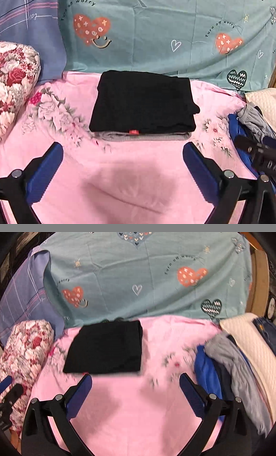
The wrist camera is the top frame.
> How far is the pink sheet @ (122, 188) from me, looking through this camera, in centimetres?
28.8 centimetres
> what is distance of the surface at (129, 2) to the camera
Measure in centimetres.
41.3 centimetres
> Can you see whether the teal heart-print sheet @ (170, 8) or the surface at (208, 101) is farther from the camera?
the surface at (208, 101)
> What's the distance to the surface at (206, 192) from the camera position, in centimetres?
7.4 centimetres
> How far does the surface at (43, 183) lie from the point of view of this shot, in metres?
0.071 metres
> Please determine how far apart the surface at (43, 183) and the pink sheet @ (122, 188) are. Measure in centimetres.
24.9 centimetres
